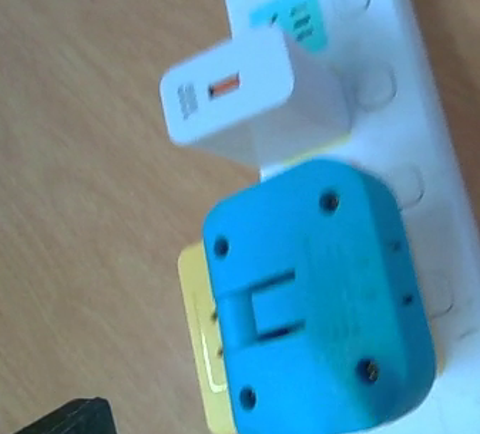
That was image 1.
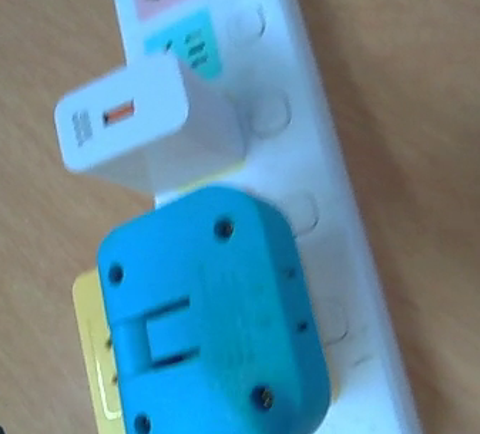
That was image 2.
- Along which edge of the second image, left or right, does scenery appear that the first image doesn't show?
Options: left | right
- right
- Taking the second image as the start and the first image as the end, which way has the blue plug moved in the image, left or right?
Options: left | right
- right
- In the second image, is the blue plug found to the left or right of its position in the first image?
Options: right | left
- left
